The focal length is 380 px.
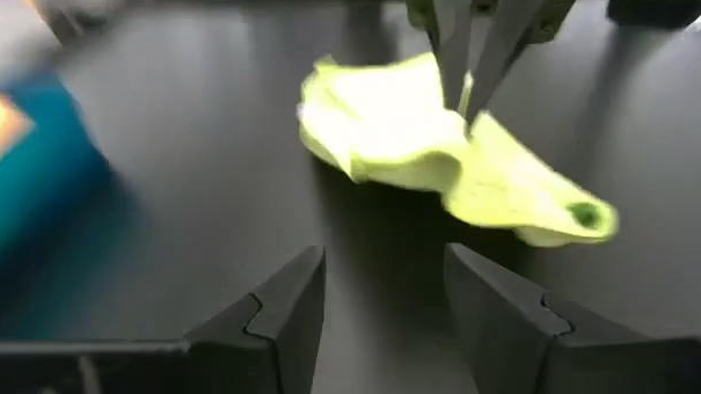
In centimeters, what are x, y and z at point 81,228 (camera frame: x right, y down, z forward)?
(-19.2, 2.3, 26.6)

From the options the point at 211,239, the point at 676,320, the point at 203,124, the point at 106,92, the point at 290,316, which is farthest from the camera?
the point at 106,92

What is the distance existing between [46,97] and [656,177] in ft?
1.41

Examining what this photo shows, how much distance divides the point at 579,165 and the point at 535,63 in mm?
146

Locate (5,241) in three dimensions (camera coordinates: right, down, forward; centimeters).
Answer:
(-23.2, 3.0, 25.1)

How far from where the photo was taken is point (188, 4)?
55.3cm

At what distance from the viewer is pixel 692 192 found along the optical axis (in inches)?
9.52

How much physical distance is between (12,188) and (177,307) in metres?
0.15

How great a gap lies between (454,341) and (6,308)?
0.26m

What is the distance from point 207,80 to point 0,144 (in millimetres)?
192

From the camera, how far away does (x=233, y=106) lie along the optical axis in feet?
1.17

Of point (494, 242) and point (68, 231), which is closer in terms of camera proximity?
point (494, 242)

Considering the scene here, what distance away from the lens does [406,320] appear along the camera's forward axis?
0.20 metres

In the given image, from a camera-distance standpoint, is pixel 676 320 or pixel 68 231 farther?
pixel 68 231

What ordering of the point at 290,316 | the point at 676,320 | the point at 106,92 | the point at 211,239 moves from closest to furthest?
1. the point at 290,316
2. the point at 676,320
3. the point at 211,239
4. the point at 106,92

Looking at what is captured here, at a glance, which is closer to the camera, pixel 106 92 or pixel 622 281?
pixel 622 281

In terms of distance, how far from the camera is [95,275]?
0.779 ft

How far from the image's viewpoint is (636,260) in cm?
21.2

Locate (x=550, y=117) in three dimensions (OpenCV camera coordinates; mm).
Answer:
(165, -65, 305)

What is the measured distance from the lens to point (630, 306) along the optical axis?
0.639 ft

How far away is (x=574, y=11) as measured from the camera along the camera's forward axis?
433 millimetres

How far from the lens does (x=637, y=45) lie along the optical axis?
1.213ft

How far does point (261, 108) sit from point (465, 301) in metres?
0.30
